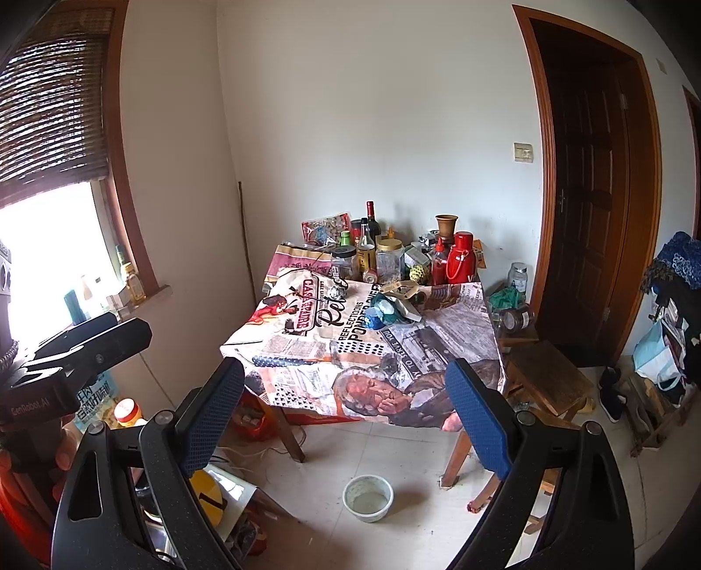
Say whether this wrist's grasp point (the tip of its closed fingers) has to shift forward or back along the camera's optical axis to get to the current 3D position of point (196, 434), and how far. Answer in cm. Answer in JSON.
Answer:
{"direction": "back", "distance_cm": 6.1}

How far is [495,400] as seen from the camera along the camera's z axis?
0.08 metres

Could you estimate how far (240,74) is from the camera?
1.00 meters

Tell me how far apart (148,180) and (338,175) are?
83.3 cm

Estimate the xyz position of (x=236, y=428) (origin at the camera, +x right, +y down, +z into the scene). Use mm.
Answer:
(-516, 674, 1122)

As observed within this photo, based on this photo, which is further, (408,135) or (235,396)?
(408,135)

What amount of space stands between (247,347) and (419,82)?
1.20m

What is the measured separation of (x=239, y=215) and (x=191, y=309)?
585 mm

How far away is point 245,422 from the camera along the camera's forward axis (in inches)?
42.79

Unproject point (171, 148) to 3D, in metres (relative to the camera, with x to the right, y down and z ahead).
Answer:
(-0.738, -0.611, 0.874)

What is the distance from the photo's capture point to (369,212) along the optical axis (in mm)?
1033

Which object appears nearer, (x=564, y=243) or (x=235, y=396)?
(x=235, y=396)

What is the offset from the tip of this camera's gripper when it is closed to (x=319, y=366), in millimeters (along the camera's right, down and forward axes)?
(-56, 149, 503)

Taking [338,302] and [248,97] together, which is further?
[248,97]

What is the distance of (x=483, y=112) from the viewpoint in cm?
82.1

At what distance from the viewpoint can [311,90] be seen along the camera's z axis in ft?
3.24

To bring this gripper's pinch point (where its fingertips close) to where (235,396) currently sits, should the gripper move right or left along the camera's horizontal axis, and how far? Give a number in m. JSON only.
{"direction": "left", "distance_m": 0.045}

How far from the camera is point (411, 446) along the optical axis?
3.502ft

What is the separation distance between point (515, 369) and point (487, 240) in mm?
576

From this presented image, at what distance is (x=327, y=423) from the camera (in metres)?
1.25

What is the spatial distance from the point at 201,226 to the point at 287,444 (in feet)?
3.45

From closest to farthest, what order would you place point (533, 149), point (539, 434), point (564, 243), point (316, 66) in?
1. point (539, 434)
2. point (533, 149)
3. point (316, 66)
4. point (564, 243)

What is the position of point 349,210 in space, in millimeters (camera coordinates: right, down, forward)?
(35, -369, 1218)

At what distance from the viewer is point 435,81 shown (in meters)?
0.82

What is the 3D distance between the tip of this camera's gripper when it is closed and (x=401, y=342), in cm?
57.1

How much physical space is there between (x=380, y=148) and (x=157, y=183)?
3.122 feet

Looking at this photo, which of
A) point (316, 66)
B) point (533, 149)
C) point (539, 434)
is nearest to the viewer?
point (539, 434)
